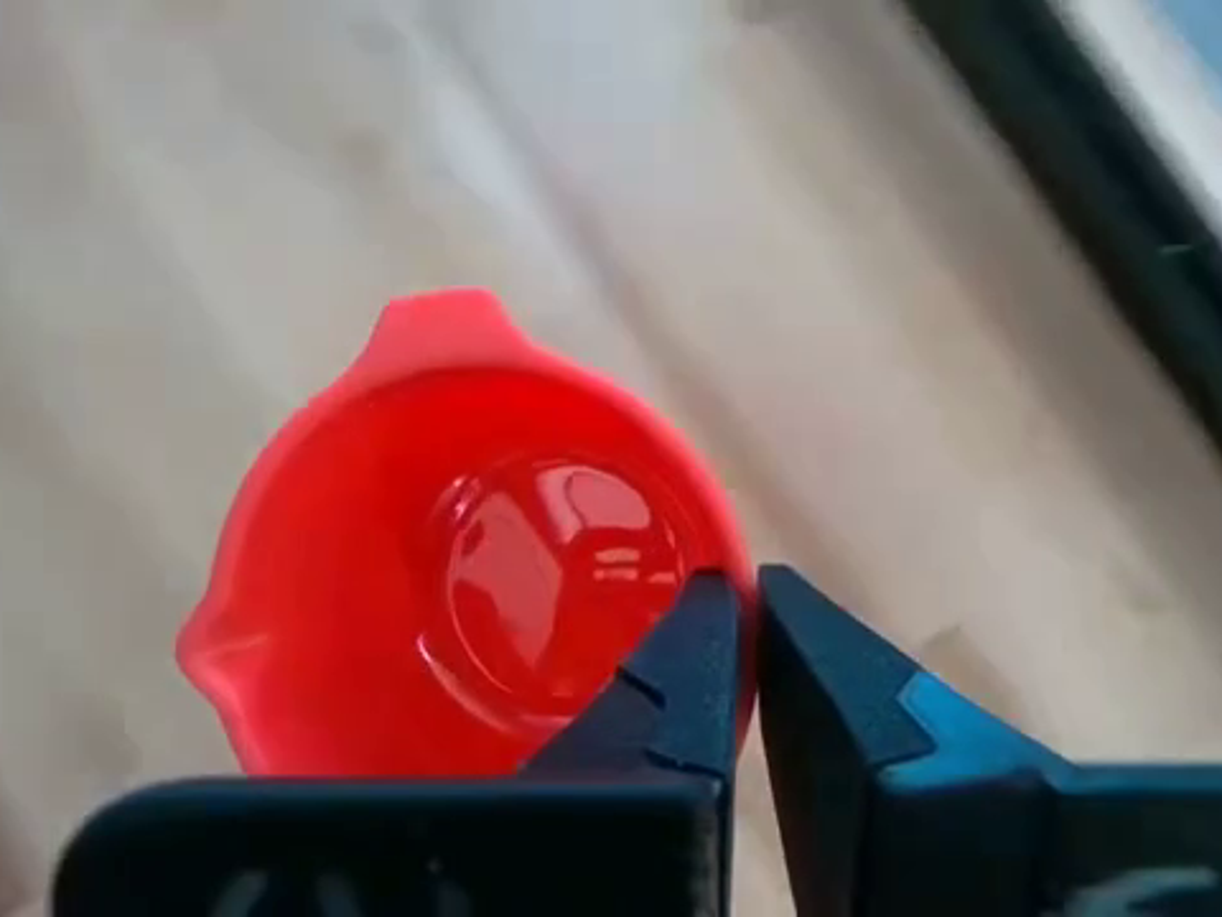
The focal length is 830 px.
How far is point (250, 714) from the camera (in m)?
0.114
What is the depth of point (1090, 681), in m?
0.194
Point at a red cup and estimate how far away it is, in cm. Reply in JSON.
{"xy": [482, 513], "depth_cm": 13.8}
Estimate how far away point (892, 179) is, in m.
0.197
